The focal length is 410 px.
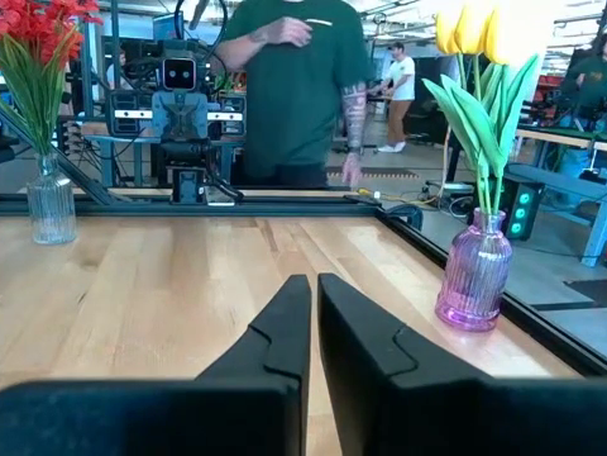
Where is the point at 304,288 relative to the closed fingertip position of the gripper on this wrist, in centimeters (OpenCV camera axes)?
(0.0, -0.4, -1.5)

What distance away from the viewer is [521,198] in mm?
3231

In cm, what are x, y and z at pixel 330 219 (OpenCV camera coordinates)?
(4.9, -1.6, 77.7)

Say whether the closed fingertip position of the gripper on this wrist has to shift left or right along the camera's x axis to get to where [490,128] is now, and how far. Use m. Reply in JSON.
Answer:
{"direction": "right", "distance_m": 0.163}

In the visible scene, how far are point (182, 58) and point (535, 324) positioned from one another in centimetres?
57.2

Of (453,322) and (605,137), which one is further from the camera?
(605,137)

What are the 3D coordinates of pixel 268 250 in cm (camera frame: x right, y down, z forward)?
(-5.4, 3.3, 61.5)

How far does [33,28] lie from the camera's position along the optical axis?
1.414ft

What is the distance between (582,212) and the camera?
3272mm

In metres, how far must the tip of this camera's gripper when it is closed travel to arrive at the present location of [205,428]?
0.08

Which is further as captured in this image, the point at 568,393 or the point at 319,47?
the point at 319,47

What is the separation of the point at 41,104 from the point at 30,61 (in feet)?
0.19

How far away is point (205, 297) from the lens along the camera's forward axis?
18.44 inches

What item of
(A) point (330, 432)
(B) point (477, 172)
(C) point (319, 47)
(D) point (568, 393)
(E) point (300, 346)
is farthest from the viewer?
(C) point (319, 47)

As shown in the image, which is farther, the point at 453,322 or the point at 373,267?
the point at 373,267

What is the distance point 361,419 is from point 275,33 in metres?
1.16

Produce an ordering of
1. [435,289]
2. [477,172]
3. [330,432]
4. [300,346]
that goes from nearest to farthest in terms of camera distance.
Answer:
[300,346]
[330,432]
[477,172]
[435,289]

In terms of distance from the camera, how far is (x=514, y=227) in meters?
3.30

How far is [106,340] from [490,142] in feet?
1.30

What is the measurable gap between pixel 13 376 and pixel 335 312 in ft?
1.17

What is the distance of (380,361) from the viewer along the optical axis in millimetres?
63

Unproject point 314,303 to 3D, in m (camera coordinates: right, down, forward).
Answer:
(0.011, 0.083, 0.454)

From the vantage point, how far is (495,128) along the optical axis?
1.253ft

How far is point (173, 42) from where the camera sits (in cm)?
59.4

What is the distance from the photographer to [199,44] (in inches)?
23.08

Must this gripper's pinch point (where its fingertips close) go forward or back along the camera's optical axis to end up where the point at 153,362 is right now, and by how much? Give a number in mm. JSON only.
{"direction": "forward", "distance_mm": 243}

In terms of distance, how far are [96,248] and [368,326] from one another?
57.5 centimetres
